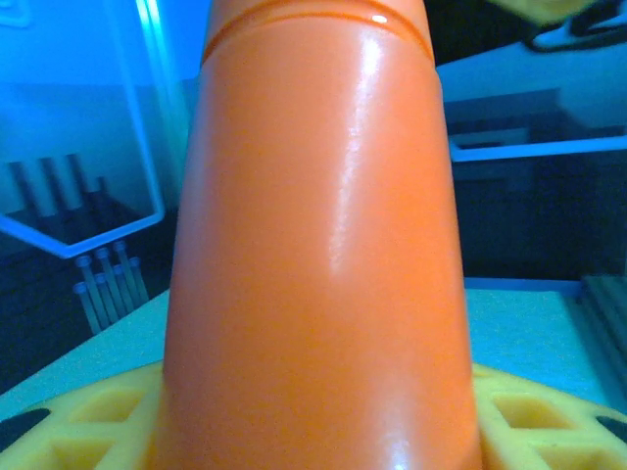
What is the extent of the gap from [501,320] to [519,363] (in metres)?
0.097

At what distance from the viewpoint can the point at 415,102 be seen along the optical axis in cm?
6.6

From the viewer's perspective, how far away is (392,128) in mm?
61

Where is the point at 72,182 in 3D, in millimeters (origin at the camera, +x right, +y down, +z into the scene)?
(-385, -83, 606)

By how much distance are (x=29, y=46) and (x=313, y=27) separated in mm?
681

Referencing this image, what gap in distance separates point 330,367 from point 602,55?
65.9 cm

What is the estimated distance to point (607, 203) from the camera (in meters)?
0.559

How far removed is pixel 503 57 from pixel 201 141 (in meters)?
0.620

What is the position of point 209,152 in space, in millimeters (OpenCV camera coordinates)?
(-17, -14, 63)

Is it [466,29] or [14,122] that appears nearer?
[466,29]

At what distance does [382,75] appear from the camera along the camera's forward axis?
63 millimetres

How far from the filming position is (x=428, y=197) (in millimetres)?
61

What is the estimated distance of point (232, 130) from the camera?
61 millimetres

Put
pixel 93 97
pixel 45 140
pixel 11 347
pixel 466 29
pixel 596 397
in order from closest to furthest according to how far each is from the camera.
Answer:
pixel 466 29
pixel 596 397
pixel 11 347
pixel 45 140
pixel 93 97

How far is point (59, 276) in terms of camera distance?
58.4cm

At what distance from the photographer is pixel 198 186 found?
6.3 cm

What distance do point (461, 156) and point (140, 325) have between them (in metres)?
0.604

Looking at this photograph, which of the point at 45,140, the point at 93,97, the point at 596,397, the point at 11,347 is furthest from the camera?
the point at 93,97

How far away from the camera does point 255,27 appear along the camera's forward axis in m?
0.065

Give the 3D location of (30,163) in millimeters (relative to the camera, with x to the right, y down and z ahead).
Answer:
(-411, -104, 548)

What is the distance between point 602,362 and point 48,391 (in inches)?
26.72

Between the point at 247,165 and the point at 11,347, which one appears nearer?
the point at 247,165
